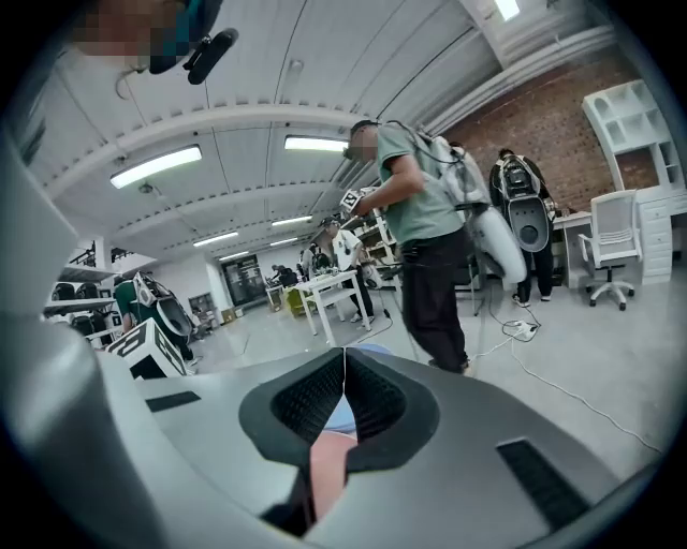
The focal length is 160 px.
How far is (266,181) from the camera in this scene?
2706 mm

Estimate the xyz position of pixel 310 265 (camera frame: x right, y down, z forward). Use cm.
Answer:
(-64.0, -6.8, 295.7)

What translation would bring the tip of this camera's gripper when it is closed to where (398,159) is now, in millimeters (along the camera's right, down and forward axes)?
(212, -477, 433)

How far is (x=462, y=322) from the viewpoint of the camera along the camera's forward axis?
134.3 centimetres

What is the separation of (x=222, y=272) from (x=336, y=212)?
461.5 cm

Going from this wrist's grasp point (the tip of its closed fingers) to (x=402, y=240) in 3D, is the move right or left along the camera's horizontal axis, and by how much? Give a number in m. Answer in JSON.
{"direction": "right", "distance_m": 0.254}

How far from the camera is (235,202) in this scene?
265.9 cm

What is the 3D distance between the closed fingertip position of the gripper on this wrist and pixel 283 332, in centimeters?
292.2

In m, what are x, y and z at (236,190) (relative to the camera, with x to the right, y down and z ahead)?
(-2.064, -1.498, 2.574)

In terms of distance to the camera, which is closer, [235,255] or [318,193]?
[318,193]

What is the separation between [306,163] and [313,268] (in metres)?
1.94

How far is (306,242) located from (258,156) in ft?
10.88

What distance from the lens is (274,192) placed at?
2.96 metres

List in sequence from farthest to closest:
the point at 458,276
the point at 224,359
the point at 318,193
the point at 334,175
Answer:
the point at 318,193, the point at 334,175, the point at 224,359, the point at 458,276

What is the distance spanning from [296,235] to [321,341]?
153.30 inches

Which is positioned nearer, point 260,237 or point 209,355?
point 209,355

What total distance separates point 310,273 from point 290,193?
181.6 cm

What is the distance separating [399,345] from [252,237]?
17.052ft

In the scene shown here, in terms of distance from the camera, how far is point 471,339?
1.06 metres

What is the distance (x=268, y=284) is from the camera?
4719 mm

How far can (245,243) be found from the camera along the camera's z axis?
487.9 centimetres

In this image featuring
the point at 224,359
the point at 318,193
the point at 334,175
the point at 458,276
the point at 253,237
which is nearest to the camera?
the point at 458,276

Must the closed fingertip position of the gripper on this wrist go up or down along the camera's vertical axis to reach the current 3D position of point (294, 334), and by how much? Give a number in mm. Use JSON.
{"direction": "down", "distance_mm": 994}

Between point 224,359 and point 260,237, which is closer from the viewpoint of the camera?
point 224,359

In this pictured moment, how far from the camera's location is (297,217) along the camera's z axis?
4.33 meters

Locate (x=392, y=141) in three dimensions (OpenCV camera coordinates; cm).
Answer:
(19.2, -52.6, 55.1)

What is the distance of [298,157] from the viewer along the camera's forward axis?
2351 mm
